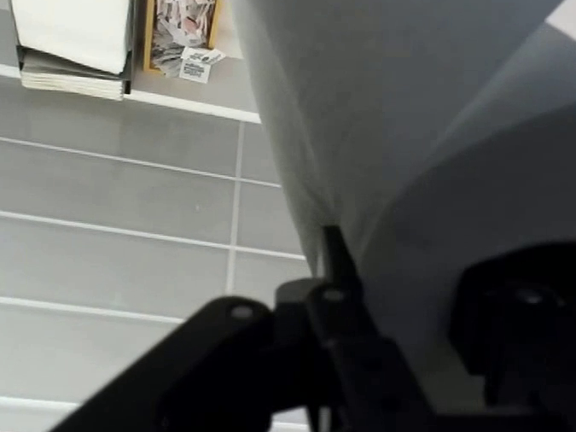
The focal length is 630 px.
1. Measured from the camera, is the spot at (58, 216) farther than the spot at (404, 338)?
yes
2. Who's farther from the camera here, the spot at (200, 66) or the spot at (387, 148)?
The spot at (200, 66) is farther.
3. Compute the depth of the spot at (555, 297) in camera coordinates. A rough figure will do.
About 13 cm from the camera.
4. What's the straight distance from the spot at (478, 161) over to the spot at (381, 306)? A rough figure will do.
That's roughly 4 cm.
5. how far away is the spot at (381, 306) from the camera in this shot
A rough figure will do.
That's 14 cm.
6. If I'm looking through this camera, how far away is the spot at (478, 161)? A rough figure will do.
Close to 13 cm.
7. how far is the spot at (200, 66) from the spot at (404, 338) in real life
A rough figure will do.
I'd say 72 cm.
